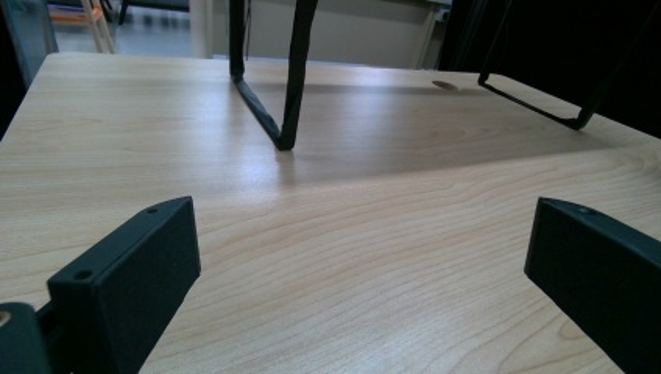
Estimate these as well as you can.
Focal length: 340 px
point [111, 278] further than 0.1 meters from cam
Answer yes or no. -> No
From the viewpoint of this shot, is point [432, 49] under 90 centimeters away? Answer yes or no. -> No
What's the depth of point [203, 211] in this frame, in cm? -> Measured from the camera, point [203, 211] is 21.9 centimeters away.
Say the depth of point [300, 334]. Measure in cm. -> The depth of point [300, 334] is 15.9 centimeters.
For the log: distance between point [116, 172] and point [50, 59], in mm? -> In the real scene, point [116, 172] and point [50, 59] are separated by 260 millimeters, point to point.
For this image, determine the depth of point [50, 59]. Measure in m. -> The estimated depth of point [50, 59] from the camera is 0.382 meters.
